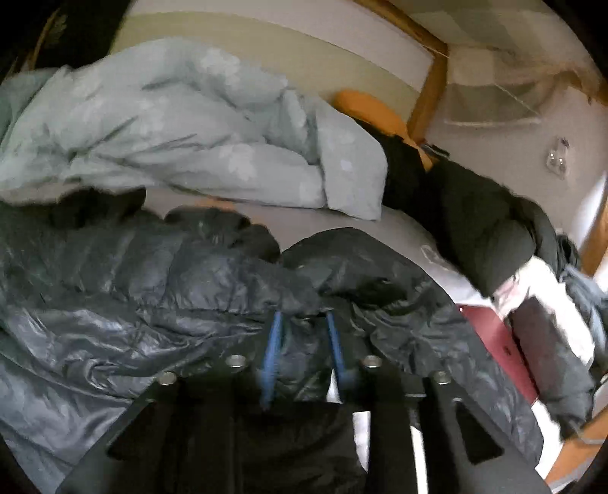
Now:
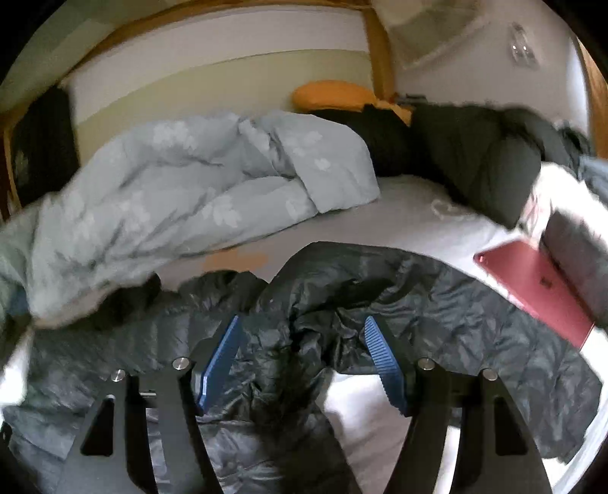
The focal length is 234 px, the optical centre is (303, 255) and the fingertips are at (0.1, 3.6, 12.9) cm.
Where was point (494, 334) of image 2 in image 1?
[473, 373]
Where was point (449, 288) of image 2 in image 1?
[446, 321]
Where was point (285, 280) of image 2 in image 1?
[321, 251]
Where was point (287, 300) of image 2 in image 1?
[320, 272]
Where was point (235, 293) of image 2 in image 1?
[249, 244]
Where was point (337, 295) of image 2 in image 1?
[362, 288]
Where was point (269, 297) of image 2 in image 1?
[297, 262]
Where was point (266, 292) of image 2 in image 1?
[287, 256]
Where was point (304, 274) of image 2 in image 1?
[343, 253]
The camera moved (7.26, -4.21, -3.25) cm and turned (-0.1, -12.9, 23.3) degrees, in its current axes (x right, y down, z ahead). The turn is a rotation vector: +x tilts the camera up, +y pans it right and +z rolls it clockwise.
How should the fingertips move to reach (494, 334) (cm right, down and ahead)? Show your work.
Same point in image 1: (473, 373)
Lens distortion: too large to triangulate
Estimated depth ≈ 17.2 cm
Right of the camera ≈ 19.9 cm
Down from the camera ≈ 8.2 cm
From the fingertips = (right, down, depth) - fingertips = (19.9, 8.2, 17.2) - (0.1, 3.6, 12.9) = (19.8, 4.6, 4.3) cm
Is that point where the fingertips would close? no
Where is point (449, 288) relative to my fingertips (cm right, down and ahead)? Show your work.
Same point in image 1: (446, 321)
Lens distortion: too large to triangulate
Estimated depth ≈ 22.0 cm
Right of the camera ≈ 16.1 cm
Down from the camera ≈ 3.6 cm
From the fingertips = (right, down, depth) - fingertips = (16.1, 3.6, 22.0) - (0.1, 3.6, 12.9) = (16.0, 0.0, 9.1) cm
Is that point where the fingertips would close? no
